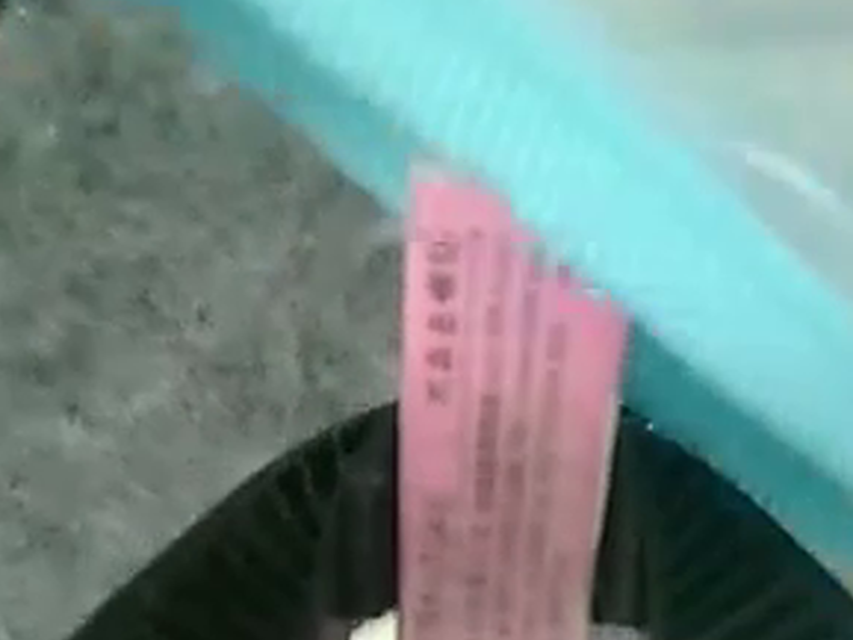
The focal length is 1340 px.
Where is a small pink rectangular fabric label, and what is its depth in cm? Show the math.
Pixel: (488, 570)
Opposite edges: (401, 470), (607, 475)
Size in the image = sqrt((607 - 401)^2 + (475 - 470)^2) = 206 px
Real size: about 1.9 cm
Distance = focal length * real size / size in the image = 1340 * 1.9 / 206 = 12.4 cm
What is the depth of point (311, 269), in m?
0.202
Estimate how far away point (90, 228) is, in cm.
20.1
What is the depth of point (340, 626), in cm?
10.9
